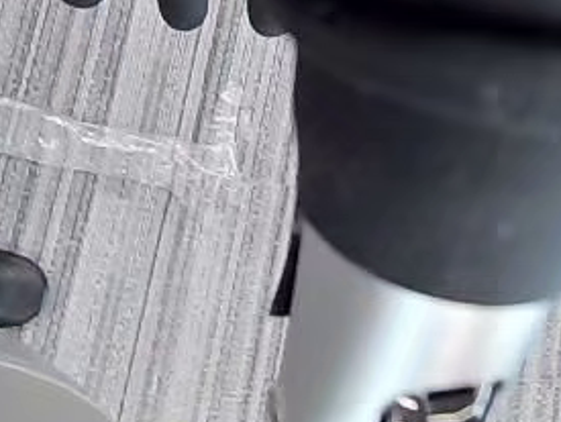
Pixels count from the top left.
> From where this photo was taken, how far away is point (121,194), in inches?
Around 22.8 inches
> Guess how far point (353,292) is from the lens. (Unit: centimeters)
Around 8.7 centimeters
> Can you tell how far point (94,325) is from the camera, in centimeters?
Around 57.3 centimeters
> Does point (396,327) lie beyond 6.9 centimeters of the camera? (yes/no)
Yes
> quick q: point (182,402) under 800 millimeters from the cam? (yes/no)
Yes
